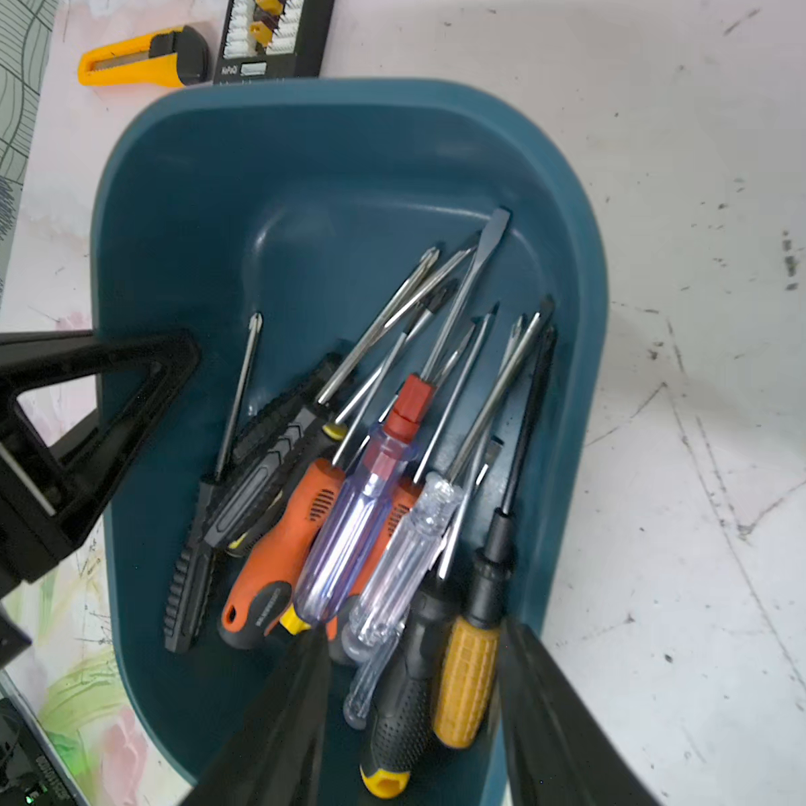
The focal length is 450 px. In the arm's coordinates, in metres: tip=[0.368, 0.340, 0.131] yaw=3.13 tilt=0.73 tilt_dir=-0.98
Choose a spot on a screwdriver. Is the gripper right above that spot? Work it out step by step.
Screwdriver: at (475, 633)
Spot straight below the gripper: (491, 584)
Offset right in the image ≈ -0.006 m
Offset up in the image ≈ -0.016 m
Image right, in the arm's axes = (cos(yaw), sin(yaw)) = (cos(3.13), sin(3.13)) = (-1.000, 0.012)
Image up, in the arm's axes = (-sin(yaw), cos(yaw)) = (-0.012, -1.000)
Move = offset right × image right + offset up × image up = -0.006 × (-1.000, 0.012) + (-0.016) × (-0.012, -1.000) = (0.006, 0.016) m
Target = tip + move = (0.368, 0.340) + (0.006, 0.016) = (0.374, 0.356) m
Length of the move = √(0.006² + 0.016²) = 0.017 m
Lined up (within 0.02 m)? 0.017 < 0.02, so yes
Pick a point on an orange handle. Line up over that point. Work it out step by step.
Orange handle: at (260, 597)
Spot straight below the gripper: (491, 584)
Offset right in the image ≈ -0.098 m
Offset up in the image ≈ -0.016 m
Image right, in the arm's axes = (cos(yaw), sin(yaw)) = (cos(3.13), sin(3.13)) = (-1.000, 0.012)
Image up, in the arm's axes = (-sin(yaw), cos(yaw)) = (-0.012, -1.000)
Move = offset right × image right + offset up × image up = -0.098 × (-1.000, 0.012) + (-0.016) × (-0.012, -1.000) = (0.098, 0.015) m
Target = tip + move = (0.368, 0.340) + (0.098, 0.015) = (0.466, 0.355) m
Length of the move = √(0.098² + 0.015²) = 0.099 m
Already lined up (within 0.02 m)? 0.099 ≥ 0.02, so no
